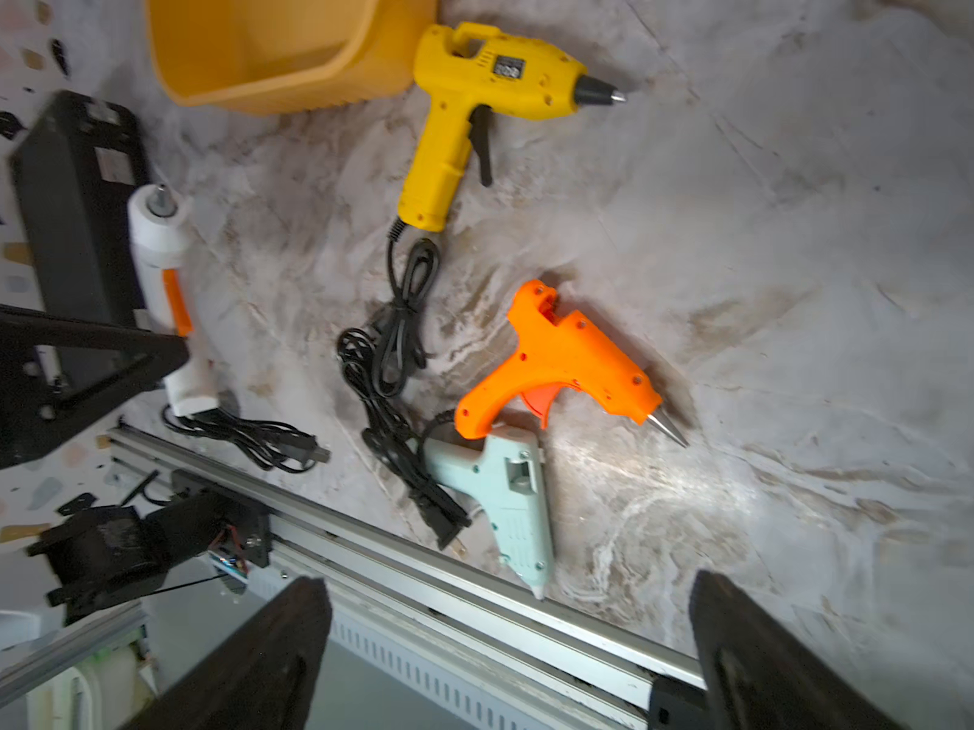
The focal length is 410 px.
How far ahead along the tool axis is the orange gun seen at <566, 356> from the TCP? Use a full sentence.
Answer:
The fingertips would draw level with the orange gun seen at <566, 356> after a forward move of 15.2 centimeters.
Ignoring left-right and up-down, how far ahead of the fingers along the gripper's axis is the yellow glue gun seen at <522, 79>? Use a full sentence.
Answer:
The approach-axis offset between the TCP and the yellow glue gun seen at <522, 79> is 20.0 centimeters.
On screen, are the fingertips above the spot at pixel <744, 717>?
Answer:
Yes.
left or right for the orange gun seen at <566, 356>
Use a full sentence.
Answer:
The orange gun seen at <566, 356> lies to the gripper's right.
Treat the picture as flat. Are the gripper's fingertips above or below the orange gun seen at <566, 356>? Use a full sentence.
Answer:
In the picture, the gripper's fingertips are below the orange gun seen at <566, 356>.
